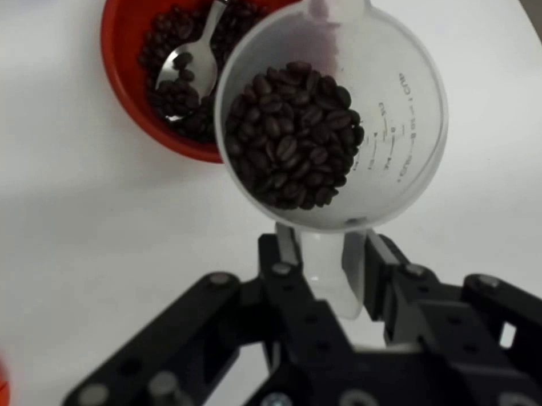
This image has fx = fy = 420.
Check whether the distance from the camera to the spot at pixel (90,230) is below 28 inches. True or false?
True.

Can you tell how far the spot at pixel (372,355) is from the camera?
Roughly 3.9 inches from the viewpoint.

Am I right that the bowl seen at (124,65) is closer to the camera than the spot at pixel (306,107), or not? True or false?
False.

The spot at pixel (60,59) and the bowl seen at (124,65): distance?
I'd say 3.0 inches.

